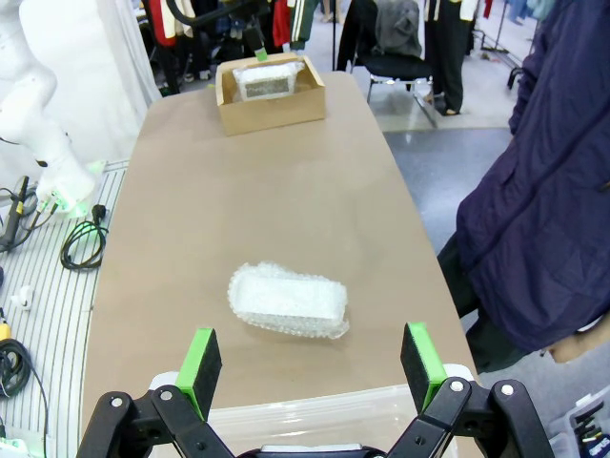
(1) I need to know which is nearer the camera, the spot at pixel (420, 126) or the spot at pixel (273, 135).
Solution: The spot at pixel (273, 135)
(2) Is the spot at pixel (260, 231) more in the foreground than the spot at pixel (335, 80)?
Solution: Yes
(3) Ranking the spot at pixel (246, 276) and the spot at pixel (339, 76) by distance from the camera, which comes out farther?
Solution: The spot at pixel (339, 76)
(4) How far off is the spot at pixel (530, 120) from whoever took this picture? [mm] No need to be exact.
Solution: About 453 mm
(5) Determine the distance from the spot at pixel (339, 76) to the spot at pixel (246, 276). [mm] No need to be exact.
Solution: About 719 mm
